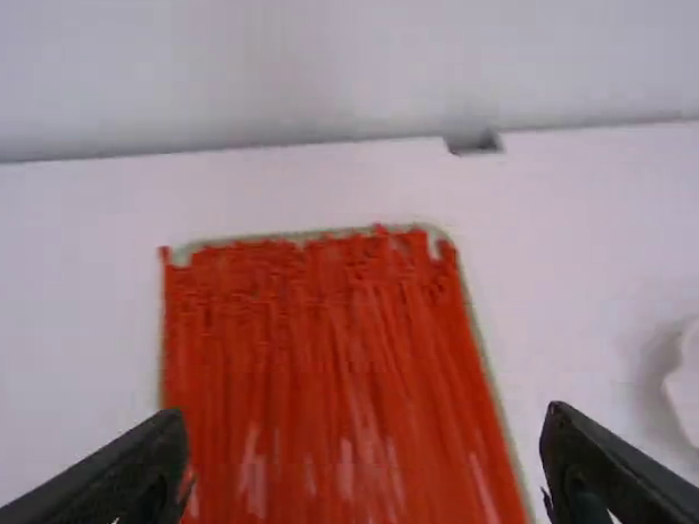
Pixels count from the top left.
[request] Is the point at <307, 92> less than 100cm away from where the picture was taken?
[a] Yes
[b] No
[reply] a
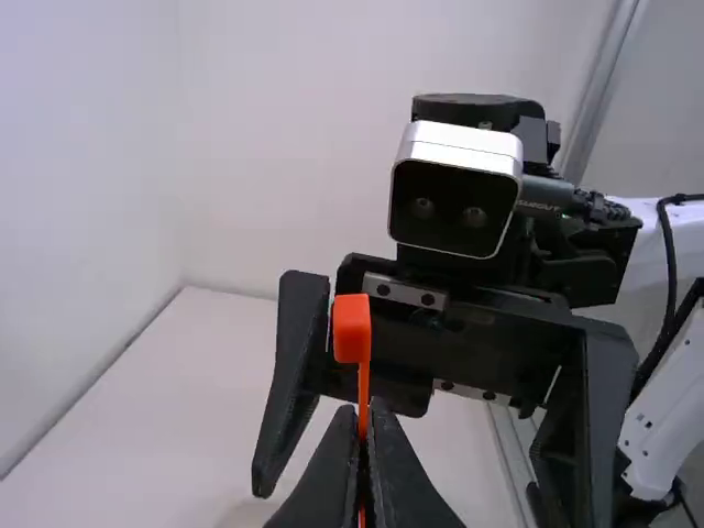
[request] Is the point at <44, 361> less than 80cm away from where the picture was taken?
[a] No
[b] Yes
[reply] b
